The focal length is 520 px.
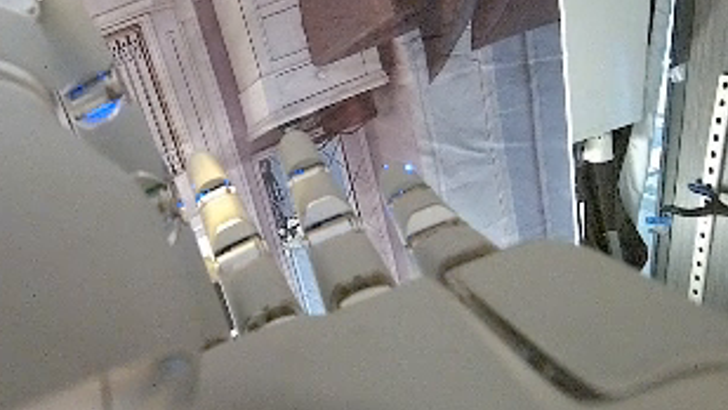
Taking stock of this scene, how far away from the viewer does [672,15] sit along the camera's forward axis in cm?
186.9

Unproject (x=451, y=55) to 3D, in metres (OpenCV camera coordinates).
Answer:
(0.113, -0.199, 0.822)

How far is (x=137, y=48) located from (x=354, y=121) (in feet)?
1.058

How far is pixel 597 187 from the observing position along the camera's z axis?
2371mm

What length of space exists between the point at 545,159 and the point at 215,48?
57.1cm

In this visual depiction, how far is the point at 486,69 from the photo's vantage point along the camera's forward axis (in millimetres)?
859

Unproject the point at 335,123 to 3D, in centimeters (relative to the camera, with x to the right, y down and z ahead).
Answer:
(-4.5, -10.7, 76.6)

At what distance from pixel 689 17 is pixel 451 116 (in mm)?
1346

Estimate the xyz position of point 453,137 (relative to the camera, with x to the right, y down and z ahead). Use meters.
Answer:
(0.122, -0.095, 0.871)

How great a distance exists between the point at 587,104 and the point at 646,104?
0.231 metres

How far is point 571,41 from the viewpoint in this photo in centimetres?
180.4

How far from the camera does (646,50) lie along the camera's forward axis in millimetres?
1937

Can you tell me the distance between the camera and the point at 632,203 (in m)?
2.346

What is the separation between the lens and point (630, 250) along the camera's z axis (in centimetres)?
246.4

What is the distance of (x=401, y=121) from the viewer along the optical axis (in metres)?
0.818

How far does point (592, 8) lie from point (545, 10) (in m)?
1.049

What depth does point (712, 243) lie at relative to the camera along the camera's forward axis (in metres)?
2.157

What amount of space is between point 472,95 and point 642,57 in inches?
50.86
